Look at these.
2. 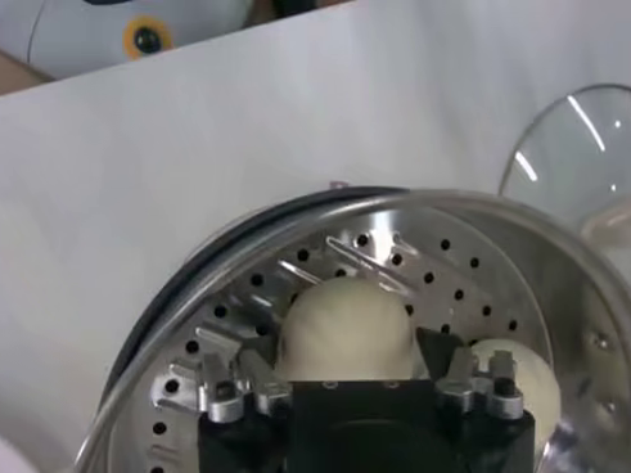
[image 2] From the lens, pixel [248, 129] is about 36.4 cm away.
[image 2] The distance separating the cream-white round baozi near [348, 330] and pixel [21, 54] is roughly 84.9 cm.
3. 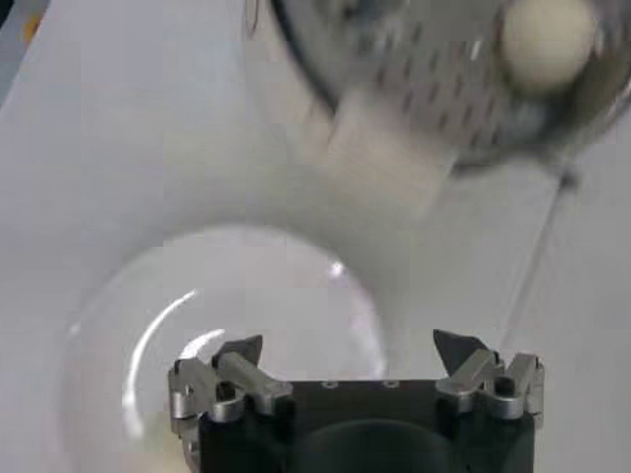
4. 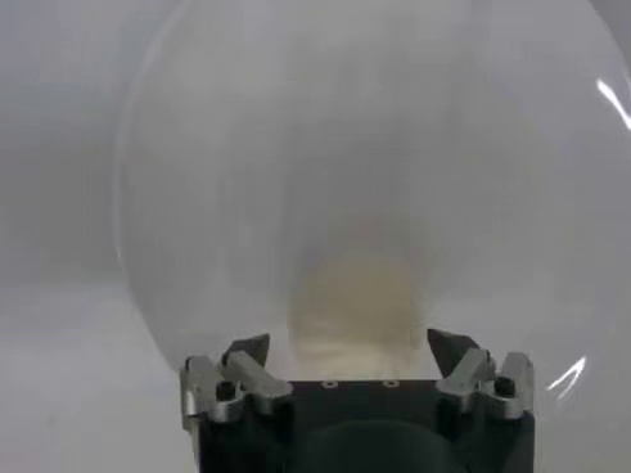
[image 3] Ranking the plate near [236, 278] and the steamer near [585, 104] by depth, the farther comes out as the plate.
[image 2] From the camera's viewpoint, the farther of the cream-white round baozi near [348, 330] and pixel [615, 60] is pixel [615, 60].
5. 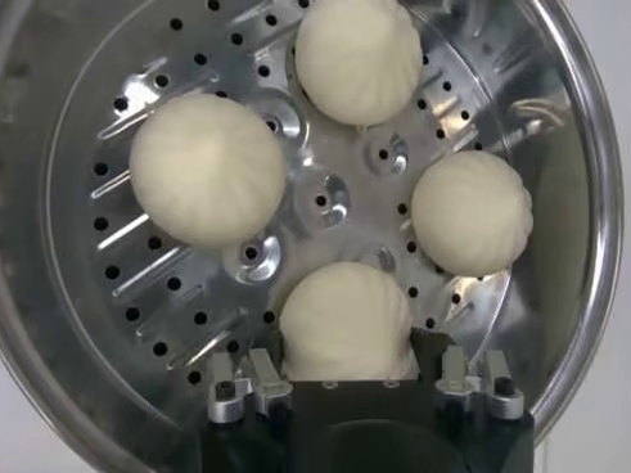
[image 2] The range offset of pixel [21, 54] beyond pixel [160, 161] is 41.9 cm.
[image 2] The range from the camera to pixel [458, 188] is 42.3 cm.
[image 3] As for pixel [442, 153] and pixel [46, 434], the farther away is pixel [46, 434].
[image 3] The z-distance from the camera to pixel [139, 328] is 39.3 cm.
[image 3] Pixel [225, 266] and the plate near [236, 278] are 1.7 cm apart.
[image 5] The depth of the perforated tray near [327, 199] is 25.2 cm.
